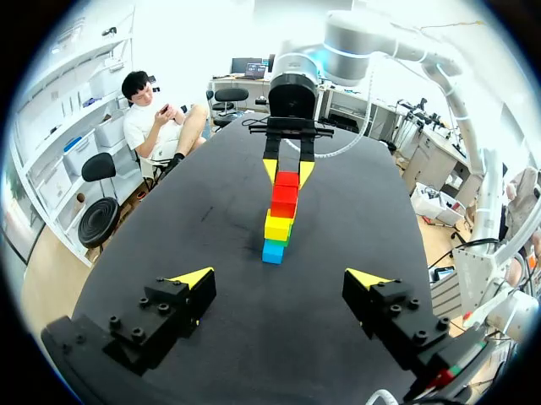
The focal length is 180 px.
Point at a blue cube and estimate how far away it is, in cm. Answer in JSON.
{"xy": [273, 251], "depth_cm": 26.1}
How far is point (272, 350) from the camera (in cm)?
18.3
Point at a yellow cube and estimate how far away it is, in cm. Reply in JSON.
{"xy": [276, 227], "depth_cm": 22.1}
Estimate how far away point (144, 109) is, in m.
0.867
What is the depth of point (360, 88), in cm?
212.4
